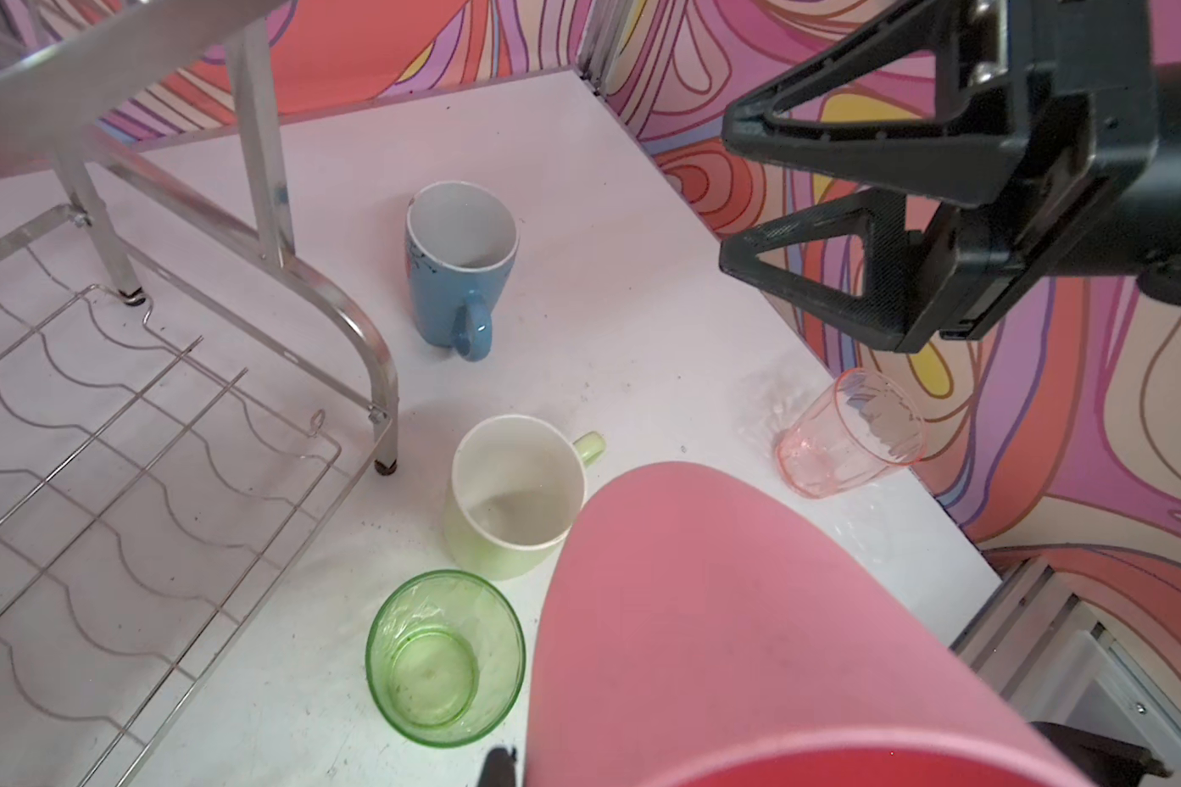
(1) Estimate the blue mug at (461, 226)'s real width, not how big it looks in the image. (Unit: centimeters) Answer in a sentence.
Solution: To fit around the blue mug at (461, 226), the fingers should spread 7.0 centimeters.
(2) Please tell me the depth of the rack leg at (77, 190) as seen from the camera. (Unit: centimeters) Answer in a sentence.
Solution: The rack leg at (77, 190) is at a depth of 34.6 centimeters.
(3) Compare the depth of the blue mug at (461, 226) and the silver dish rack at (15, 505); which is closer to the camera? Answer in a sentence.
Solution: Of the blue mug at (461, 226) and the silver dish rack at (15, 505), the one in front from the camera's view is the silver dish rack.
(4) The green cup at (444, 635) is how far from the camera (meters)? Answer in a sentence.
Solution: From where the picture was taken, the green cup at (444, 635) is about 0.384 meters away.
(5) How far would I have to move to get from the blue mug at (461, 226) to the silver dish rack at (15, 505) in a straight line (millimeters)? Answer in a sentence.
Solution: Measured in 3D, the distance from the blue mug at (461, 226) to the silver dish rack at (15, 505) is 347 millimeters.
